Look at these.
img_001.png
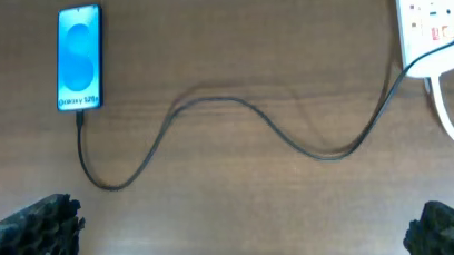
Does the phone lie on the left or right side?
left
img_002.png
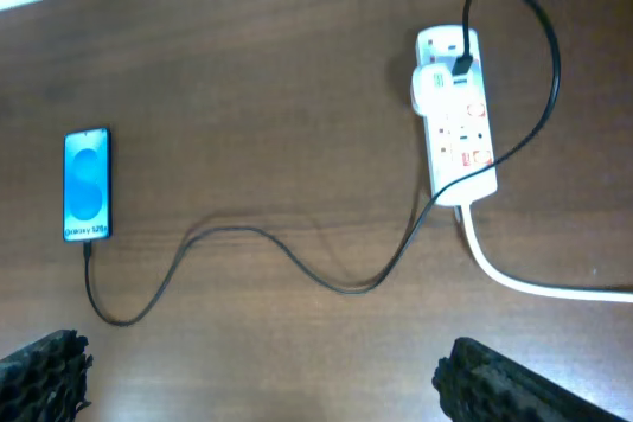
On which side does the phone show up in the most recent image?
left
